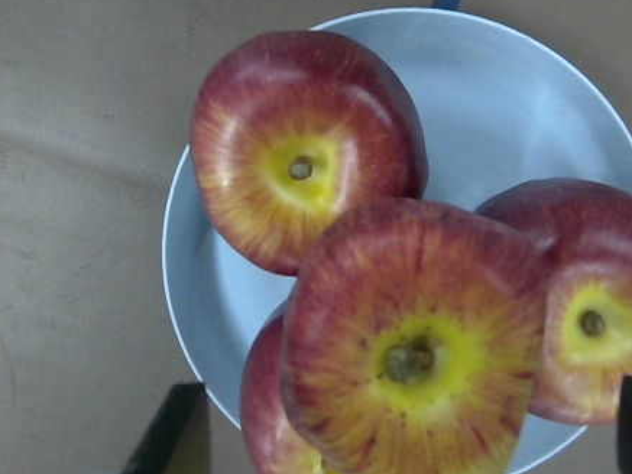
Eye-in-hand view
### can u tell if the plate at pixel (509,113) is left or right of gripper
That's right.

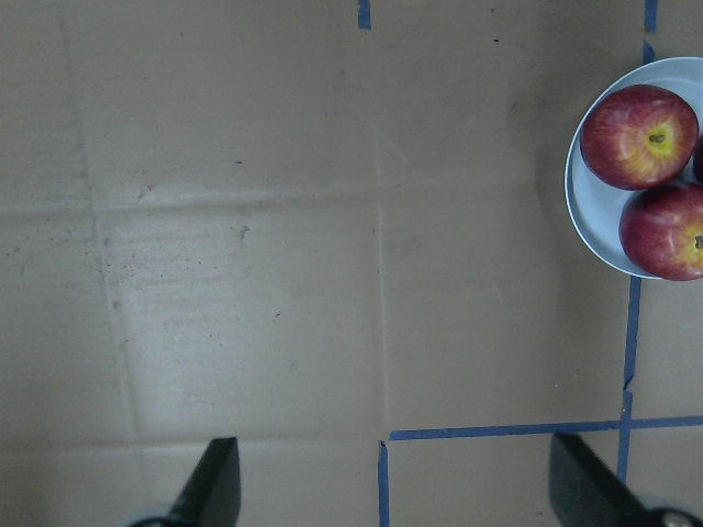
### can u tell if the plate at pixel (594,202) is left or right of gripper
That's right.

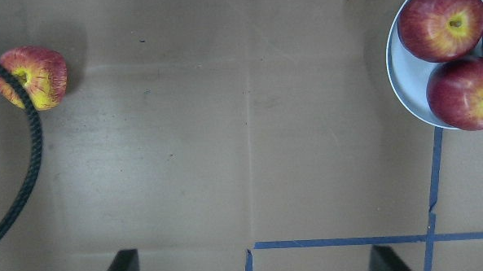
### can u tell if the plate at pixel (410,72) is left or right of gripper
That's right.

